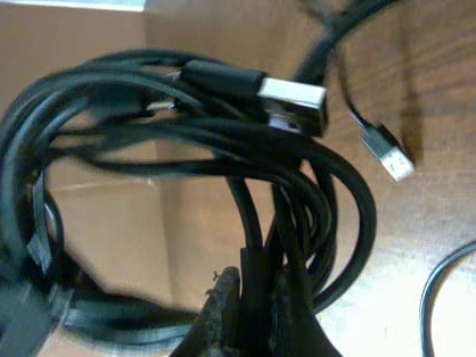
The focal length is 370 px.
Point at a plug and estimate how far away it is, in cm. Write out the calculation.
Location: (383, 144)
Opposite edges: (366, 126), (409, 175)
Apparent size = sqrt((409 - 366)**2 + (175 - 126)**2) = 65 px
Real size ~ 3.5 cm
Distance = focal length * real size / apparent size = 370 * 3.5 / 65 = 19.9 cm
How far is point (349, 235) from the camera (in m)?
0.243
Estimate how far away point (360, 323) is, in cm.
23.9
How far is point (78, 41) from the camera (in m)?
0.822
